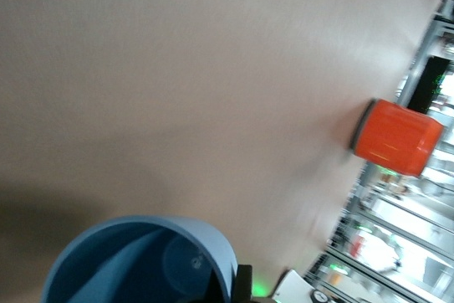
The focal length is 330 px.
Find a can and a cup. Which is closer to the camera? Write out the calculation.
Can: pixel (397, 137), depth ≈ 86.3 cm
Cup: pixel (109, 278), depth ≈ 17.4 cm
Compare the depths: 17.4 < 86.3
Closer to the camera: cup
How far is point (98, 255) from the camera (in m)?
0.161
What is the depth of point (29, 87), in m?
0.160
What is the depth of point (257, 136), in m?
0.405
